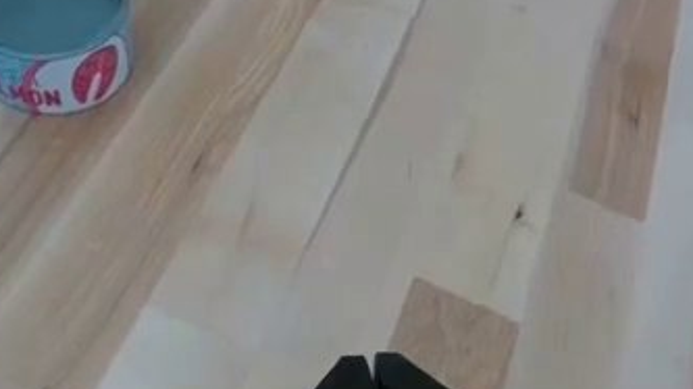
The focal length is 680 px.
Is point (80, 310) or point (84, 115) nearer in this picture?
point (80, 310)

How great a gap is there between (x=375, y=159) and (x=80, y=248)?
0.421 feet

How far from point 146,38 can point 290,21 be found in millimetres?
68

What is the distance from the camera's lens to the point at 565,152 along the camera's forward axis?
12.84 inches

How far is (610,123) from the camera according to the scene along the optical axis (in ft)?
1.125

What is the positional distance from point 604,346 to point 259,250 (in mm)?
146

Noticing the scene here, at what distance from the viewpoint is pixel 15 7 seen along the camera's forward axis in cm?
25.9

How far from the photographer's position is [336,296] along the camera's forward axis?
0.854 feet

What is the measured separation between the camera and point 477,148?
0.315 meters

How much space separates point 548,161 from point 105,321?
0.683 feet

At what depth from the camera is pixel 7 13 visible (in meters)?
0.257

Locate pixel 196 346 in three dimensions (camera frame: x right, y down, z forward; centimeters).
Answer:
(-5.4, 5.5, 23.8)

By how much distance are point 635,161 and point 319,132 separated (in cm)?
15.4

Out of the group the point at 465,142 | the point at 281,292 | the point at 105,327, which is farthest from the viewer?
the point at 465,142

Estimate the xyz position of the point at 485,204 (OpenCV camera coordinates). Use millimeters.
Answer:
(60, 5, 299)

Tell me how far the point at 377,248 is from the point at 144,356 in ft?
0.332

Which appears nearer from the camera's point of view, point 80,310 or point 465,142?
point 80,310

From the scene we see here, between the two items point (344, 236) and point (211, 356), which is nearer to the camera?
point (211, 356)

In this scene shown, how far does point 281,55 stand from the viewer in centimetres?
31.7

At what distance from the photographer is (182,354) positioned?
235 mm

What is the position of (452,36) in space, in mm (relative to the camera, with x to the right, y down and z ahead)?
(52, -78, 349)

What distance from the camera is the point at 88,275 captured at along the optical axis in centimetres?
24.2

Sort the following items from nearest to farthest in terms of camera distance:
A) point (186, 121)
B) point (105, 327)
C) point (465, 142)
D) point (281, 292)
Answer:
point (105, 327) → point (281, 292) → point (186, 121) → point (465, 142)
